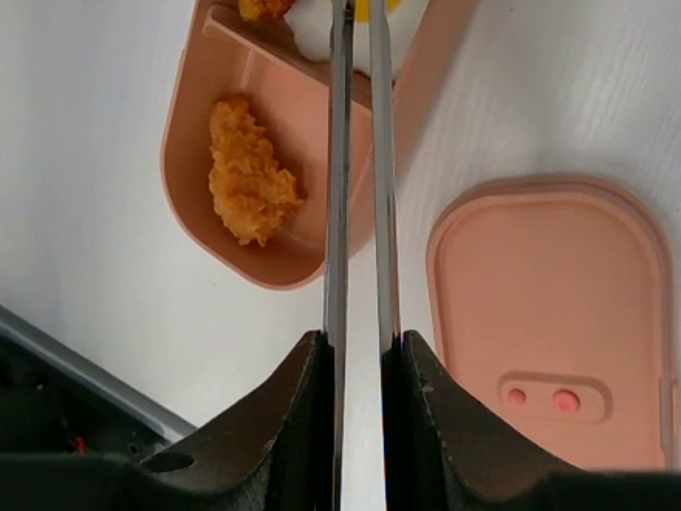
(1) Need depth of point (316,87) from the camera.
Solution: Roughly 27.8 centimeters.
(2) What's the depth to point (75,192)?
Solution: About 40.1 centimeters from the camera.
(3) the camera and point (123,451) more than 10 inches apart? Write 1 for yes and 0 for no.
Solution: 1
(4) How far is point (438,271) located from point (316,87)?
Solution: The distance is about 10.1 centimeters.
